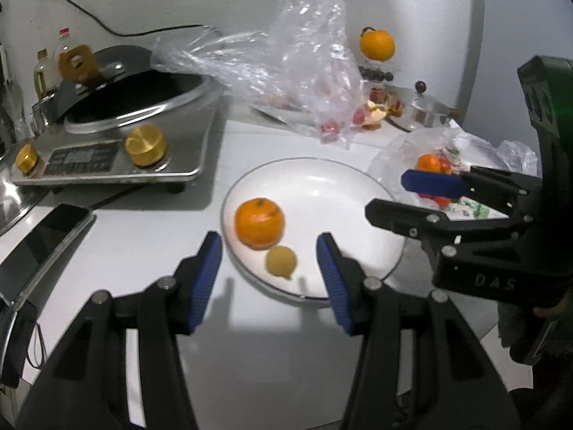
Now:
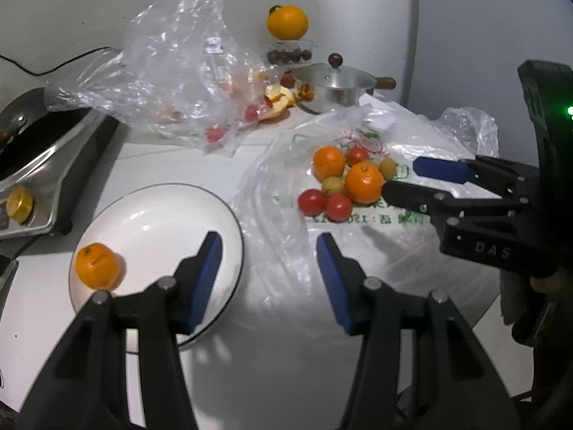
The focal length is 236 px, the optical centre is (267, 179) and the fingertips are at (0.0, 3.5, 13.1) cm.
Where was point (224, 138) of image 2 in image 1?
[340, 133]
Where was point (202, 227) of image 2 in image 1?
[361, 203]
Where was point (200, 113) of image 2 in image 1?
[323, 107]
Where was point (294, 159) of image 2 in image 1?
[405, 160]
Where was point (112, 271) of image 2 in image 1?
[276, 229]
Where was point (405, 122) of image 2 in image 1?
[478, 146]
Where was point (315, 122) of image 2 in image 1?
[415, 133]
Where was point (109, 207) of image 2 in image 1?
[256, 170]
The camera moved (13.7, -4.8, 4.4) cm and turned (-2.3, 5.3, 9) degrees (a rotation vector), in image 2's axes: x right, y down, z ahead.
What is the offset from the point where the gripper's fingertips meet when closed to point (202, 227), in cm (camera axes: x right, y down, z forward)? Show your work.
In image 1: (361, 203)
Lens distortion: small
With the camera's turn undone = (361, 203) rotated by (2.3, -5.3, -9) degrees = (338, 180)
Shift in x = 338 - 202 = 136 px
Pixels from centre = 338 - 267 = 71 px
Depth = (focal length * move right - pixels from centre * move ahead) / shift = (236 * 13.7 - 71 * 4.4) / 136 = (3233.2 - 312.4) / 136 = 2920.8 / 136 = 21.5 cm
Right of the camera ≈ -6.1 cm
Down from the camera ≈ 4.5 cm
From the fingertips = (right, down, depth) - fingertips = (-6.1, 4.5, 21.5) - (0.0, 3.5, 13.1) = (-6.1, 1.0, 8.4) cm
If I closed now, would that point be between the fingertips? no
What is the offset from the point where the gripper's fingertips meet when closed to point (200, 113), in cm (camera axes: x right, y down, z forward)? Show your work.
In image 1: (323, 107)
Lens distortion: too large to triangulate
Depth by eye ≈ 32.5 cm
Right of the camera ≈ -9.8 cm
Down from the camera ≈ -9.7 cm
From the fingertips = (right, down, depth) - fingertips = (-9.8, -9.7, 32.5) - (0.0, 3.5, 13.1) = (-9.8, -13.2, 19.4) cm
If I closed now, would that point be between the fingertips? no
